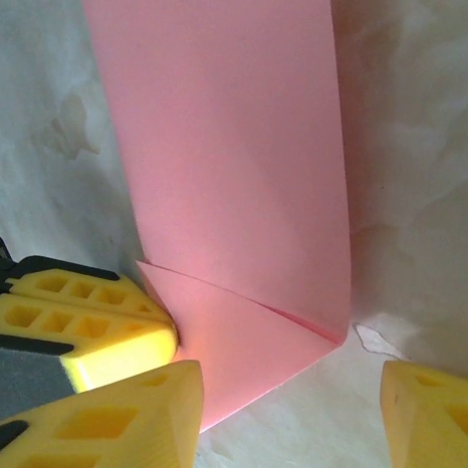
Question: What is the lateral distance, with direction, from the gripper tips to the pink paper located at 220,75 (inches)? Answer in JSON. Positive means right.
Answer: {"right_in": -0.8}

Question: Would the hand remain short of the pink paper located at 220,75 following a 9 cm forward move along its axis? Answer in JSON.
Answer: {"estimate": false}

